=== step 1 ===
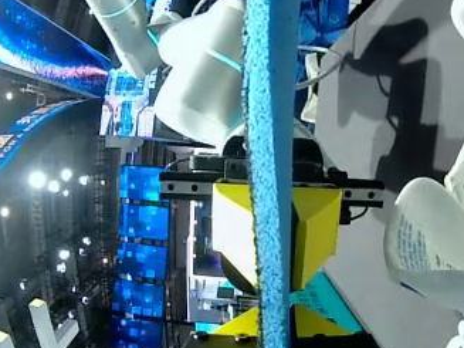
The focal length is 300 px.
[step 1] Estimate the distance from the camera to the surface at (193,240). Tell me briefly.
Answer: Close to 6.45 m.
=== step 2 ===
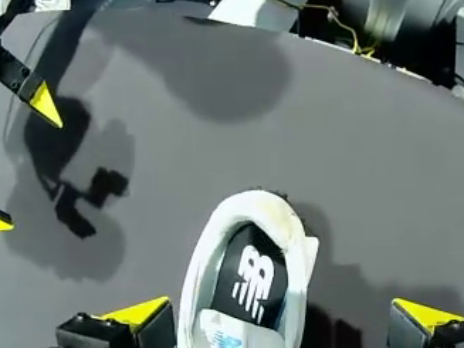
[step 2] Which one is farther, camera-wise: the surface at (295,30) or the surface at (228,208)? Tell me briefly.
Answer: The surface at (295,30) is further away.
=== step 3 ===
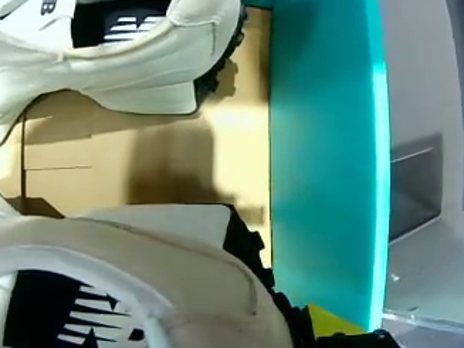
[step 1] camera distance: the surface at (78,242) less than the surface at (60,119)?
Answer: No
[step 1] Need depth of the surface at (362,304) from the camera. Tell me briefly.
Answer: Approximately 0.44 m.
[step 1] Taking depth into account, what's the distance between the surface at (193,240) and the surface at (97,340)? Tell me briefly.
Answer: roughly 3.80 m
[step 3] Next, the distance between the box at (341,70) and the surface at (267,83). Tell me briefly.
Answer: It comes to 0.11 m.
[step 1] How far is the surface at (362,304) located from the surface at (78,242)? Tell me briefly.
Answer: Straight line: 6.85 m.
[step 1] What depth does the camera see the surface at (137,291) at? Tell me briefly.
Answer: 6.36 m or so.
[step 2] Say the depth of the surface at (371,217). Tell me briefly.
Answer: 0.26 m, roughly.
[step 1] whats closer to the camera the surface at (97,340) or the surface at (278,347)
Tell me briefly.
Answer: The surface at (278,347) is in front.
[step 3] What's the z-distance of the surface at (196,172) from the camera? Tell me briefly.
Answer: About 0.24 m from the camera.
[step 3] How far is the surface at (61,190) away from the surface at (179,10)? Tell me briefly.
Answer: It comes to 0.17 m.
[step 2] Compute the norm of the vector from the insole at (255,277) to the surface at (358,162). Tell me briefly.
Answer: Just about 0.15 m.
